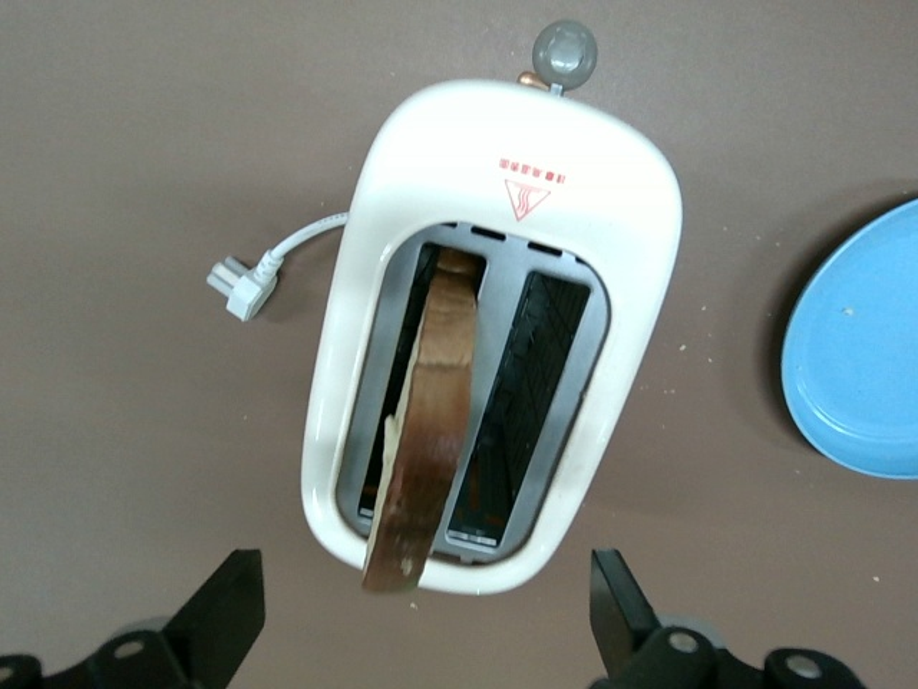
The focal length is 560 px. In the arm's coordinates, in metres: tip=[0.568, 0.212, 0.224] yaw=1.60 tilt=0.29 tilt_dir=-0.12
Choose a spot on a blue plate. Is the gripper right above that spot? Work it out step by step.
Blue plate: at (849, 365)
Spot straight below the gripper: (432, 536)
Error right in the image ~ 0.265 m
Error up in the image ~ -0.035 m, ignoring height (the point only appears above the landing spot because of the viewpoint)
Image right, in the arm's axes = (cos(yaw), sin(yaw)) = (cos(1.60), sin(1.60)) = (-0.029, 1.000)
Image up, in the arm's axes = (-sin(yaw), cos(yaw)) = (-1.000, -0.029)
Move = error right * image right + error up * image up = 0.265 * (-0.029, 1.000) + (-0.035) * (-1.000, -0.029) = (0.027, 0.266) m
Goal = tip + move = (0.568, 0.212) + (0.027, 0.266) = (0.595, 0.478) m
Length of the move = sqrt(0.027**2 + 0.266**2) = 0.267 m
Lined up (within 0.02 m)? 0.267 >= 0.02, so no
